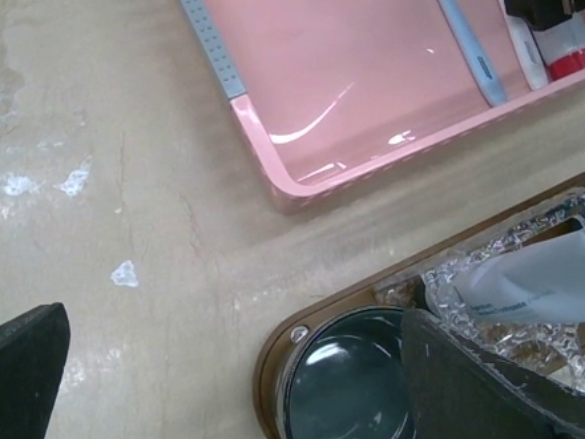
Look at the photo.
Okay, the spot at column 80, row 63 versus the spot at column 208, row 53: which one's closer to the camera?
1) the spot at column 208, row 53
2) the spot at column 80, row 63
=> 1
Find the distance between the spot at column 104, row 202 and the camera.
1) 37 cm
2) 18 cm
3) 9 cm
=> 1
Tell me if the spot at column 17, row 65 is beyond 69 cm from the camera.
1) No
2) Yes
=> 1
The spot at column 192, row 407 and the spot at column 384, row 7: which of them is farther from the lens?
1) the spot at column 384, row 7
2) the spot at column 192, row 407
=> 1
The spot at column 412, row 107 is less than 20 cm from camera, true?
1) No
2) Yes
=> 1
